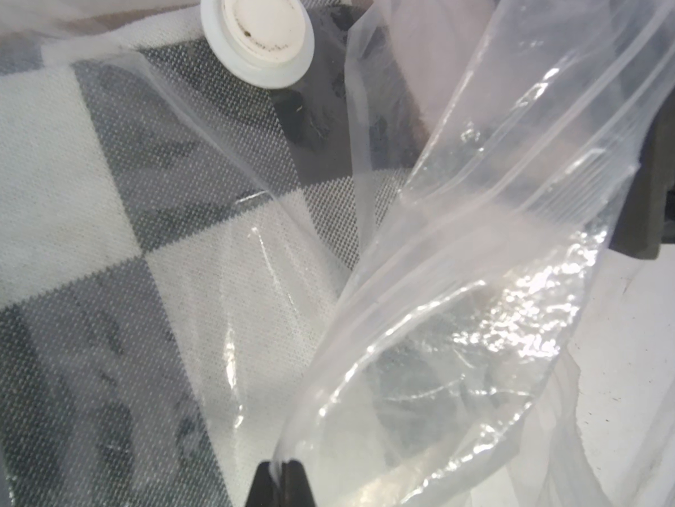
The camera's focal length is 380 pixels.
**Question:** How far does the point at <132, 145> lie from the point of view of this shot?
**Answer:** 0.148m

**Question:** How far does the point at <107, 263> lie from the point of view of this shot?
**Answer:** 0.140m

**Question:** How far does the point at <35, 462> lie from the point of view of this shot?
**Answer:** 0.121m

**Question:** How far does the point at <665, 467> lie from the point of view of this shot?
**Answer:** 0.346m

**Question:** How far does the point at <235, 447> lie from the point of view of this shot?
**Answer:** 0.156m

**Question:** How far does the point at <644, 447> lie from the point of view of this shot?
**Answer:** 0.342m

